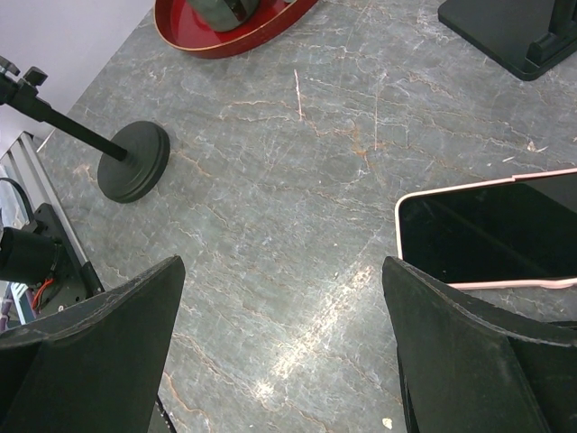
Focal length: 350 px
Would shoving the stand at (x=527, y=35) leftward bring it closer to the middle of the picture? yes
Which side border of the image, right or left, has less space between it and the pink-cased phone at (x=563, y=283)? right
